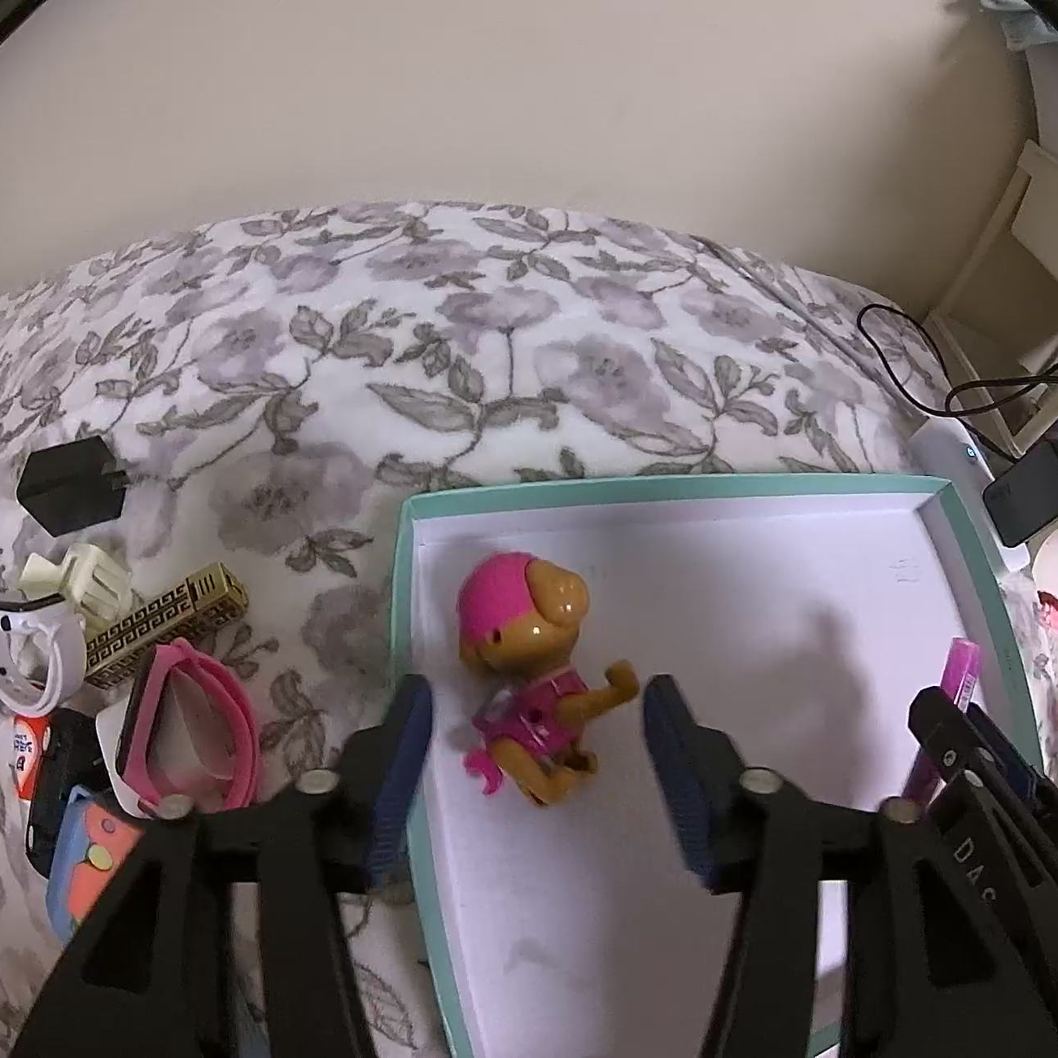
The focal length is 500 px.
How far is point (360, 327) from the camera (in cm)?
24.8
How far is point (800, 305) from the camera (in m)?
0.317
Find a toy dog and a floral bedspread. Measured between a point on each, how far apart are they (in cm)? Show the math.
Toy dog: pixel (525, 608), depth ≈ 14.4 cm
Floral bedspread: pixel (290, 373), depth ≈ 22.8 cm
Offset in the image plane ≈ 16.9 cm
Depth offset = 22.8 − 14.4 = 8.4 cm
Straight-line distance = √(offset in the image plane² + depth offset²) = √(16.9² + 8.4²) = 18.9 cm
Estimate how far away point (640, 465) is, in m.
0.222
